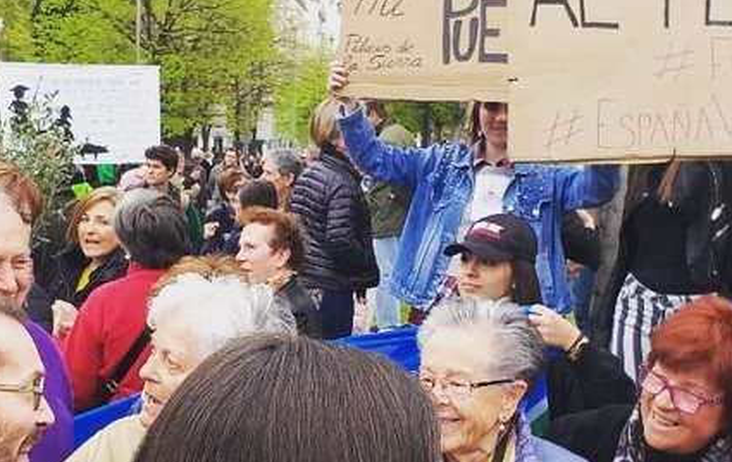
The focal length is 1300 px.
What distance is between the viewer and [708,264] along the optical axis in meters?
4.74

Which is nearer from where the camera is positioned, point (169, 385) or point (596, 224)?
point (169, 385)

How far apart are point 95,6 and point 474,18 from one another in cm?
4020

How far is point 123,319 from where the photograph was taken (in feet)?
15.8

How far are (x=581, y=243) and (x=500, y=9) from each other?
3.84 ft

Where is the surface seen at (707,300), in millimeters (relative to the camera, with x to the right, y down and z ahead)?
(858, 175, 3298)

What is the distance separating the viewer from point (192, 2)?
43.7 metres

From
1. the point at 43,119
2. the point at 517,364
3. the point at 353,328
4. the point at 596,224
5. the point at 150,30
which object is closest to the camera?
the point at 517,364

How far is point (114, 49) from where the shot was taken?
141 feet

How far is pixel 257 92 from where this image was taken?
46.9m

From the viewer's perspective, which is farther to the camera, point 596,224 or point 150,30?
point 150,30

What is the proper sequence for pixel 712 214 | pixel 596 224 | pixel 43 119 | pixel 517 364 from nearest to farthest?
pixel 517 364, pixel 712 214, pixel 596 224, pixel 43 119

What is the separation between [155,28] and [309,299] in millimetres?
39379

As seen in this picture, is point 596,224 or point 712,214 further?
point 596,224

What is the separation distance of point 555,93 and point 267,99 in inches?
1984

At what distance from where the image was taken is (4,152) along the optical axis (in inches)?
426

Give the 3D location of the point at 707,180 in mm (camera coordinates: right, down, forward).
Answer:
(1231, -185, 4726)

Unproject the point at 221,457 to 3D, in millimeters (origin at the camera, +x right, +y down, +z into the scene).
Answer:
(-167, 260, 1499)

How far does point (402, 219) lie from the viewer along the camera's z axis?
8.23 metres

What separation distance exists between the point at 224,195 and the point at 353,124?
9418 millimetres

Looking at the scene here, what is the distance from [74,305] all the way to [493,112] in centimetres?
248

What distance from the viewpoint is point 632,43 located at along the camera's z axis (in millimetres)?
3452

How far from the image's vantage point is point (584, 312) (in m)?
6.01
